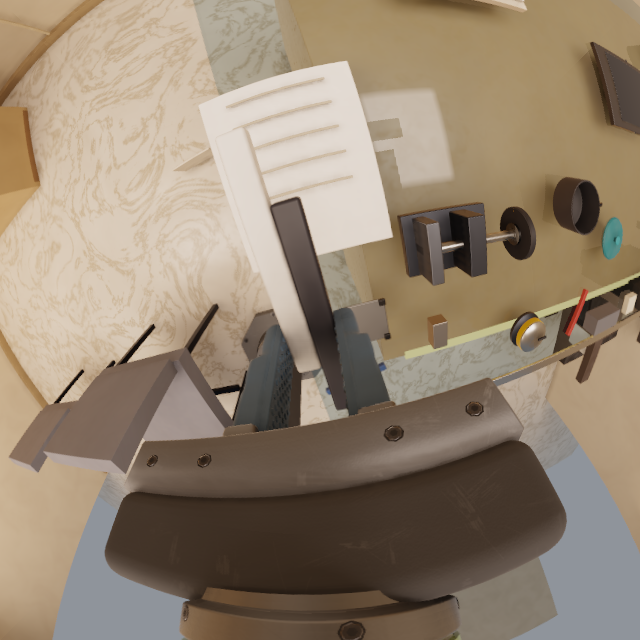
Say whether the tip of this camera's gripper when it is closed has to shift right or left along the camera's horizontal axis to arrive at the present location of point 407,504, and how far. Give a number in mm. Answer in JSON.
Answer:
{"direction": "right", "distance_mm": 21}

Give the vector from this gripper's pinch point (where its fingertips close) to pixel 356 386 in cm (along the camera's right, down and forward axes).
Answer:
(1.7, 1.7, -6.2)

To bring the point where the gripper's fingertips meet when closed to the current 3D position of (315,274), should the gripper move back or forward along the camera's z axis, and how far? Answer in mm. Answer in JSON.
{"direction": "back", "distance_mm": 29}

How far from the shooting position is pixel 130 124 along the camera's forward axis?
83.4cm

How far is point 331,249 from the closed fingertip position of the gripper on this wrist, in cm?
26.6

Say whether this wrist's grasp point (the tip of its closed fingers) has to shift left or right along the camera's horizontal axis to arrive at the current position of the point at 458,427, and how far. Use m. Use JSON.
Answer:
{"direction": "right", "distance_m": 0.036}

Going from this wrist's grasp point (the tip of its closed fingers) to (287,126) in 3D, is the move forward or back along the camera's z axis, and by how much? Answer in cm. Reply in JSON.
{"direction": "forward", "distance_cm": 15.2}

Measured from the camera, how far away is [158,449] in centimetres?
6.9

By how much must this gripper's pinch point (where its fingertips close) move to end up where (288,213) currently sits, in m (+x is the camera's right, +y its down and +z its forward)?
(-0.010, -0.052, -0.043)

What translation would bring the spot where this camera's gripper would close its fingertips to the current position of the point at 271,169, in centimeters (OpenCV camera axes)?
(-6.2, -21.1, 17.4)

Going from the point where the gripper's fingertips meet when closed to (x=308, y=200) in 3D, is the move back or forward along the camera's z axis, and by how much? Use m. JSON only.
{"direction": "forward", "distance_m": 0.205}

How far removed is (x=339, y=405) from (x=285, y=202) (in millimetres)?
123

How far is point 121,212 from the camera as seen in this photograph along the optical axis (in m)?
1.04

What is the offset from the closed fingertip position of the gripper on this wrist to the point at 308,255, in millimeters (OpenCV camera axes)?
(-1, -35, -34)

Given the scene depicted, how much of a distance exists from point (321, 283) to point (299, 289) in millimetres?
11

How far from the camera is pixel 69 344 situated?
4.629 feet

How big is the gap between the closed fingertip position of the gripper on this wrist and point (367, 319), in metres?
0.32

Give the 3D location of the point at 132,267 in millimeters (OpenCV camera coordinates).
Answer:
(-989, -277, 1188)

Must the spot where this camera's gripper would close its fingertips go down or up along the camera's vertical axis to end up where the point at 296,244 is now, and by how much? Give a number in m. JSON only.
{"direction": "up", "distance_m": 0.040}

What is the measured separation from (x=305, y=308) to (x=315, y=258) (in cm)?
2.6
